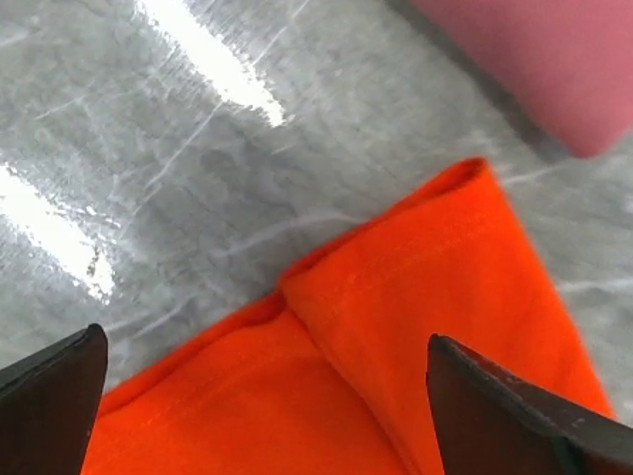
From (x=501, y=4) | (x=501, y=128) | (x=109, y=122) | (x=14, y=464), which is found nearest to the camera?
(x=14, y=464)

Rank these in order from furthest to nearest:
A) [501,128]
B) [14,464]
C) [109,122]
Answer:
[501,128] > [109,122] > [14,464]

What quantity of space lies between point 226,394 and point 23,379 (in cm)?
10.7

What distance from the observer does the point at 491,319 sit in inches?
8.24

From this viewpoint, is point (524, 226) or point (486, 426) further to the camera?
point (524, 226)

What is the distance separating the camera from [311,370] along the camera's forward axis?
0.667ft

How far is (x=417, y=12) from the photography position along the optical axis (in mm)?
193

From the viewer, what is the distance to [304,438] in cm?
20.9

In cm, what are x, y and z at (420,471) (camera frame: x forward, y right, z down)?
(21.6, 4.1, 9.3)

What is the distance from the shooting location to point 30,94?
178 mm

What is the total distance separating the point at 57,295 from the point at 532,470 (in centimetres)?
16.3

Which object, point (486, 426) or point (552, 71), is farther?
point (552, 71)

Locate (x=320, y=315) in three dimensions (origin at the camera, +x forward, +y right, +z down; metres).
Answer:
(0.194, 0.001, 0.027)

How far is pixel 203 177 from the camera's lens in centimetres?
19.1

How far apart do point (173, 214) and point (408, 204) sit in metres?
0.081

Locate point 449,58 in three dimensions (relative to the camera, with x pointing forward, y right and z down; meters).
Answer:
(0.198, 0.045, -0.061)

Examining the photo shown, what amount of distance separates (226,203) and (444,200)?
0.244 ft

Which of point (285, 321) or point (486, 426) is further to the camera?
point (285, 321)

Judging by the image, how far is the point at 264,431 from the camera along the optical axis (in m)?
0.206

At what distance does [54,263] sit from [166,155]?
2.13 inches

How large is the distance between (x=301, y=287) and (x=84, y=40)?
10.7 centimetres

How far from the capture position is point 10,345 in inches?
7.46

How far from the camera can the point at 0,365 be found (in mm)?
190
